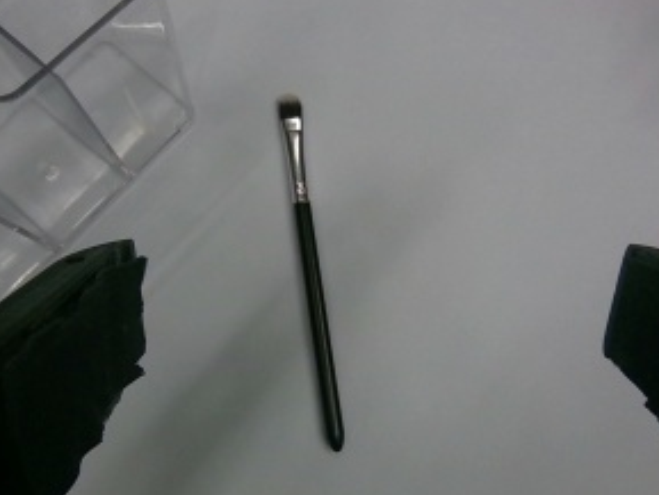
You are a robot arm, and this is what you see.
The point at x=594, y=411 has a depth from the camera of 21.7 cm.
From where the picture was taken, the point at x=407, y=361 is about 21.1 cm away.
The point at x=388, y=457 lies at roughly 20.1 cm from the camera.
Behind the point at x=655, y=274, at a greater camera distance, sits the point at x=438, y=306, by 13.8 cm.
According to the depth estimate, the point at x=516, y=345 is 21.9 cm from the camera.
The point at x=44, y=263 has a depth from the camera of 20.0 cm.
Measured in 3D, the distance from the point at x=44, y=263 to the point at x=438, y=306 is 16.6 cm.
